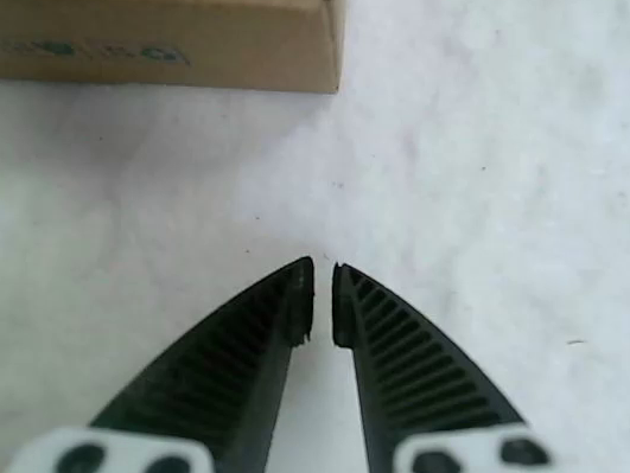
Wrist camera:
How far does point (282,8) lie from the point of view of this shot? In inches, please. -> 4.3 in
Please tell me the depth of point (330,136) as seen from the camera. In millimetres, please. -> 176 mm
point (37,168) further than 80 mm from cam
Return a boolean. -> true
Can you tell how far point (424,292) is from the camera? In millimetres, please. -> 169 mm
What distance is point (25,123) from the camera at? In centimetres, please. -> 18.4 cm
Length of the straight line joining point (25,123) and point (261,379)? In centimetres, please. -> 13.5 cm
